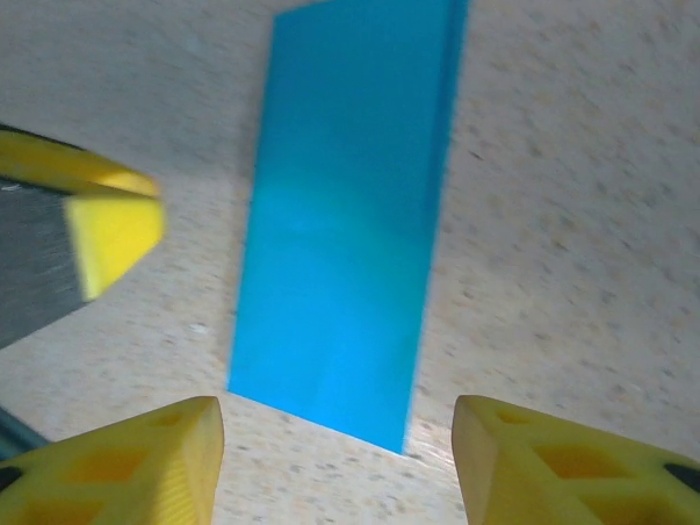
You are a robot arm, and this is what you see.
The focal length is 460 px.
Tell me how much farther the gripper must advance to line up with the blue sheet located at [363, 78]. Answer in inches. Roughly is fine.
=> 6 in
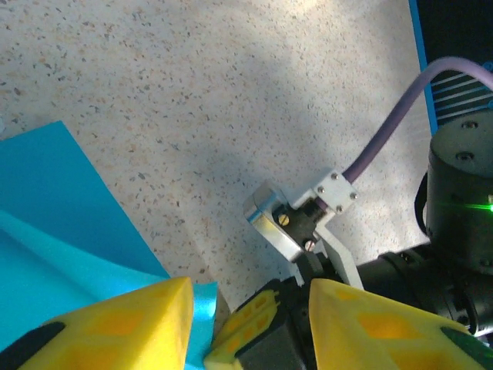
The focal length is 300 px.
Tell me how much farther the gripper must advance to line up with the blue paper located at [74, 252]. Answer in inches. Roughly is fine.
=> 2 in
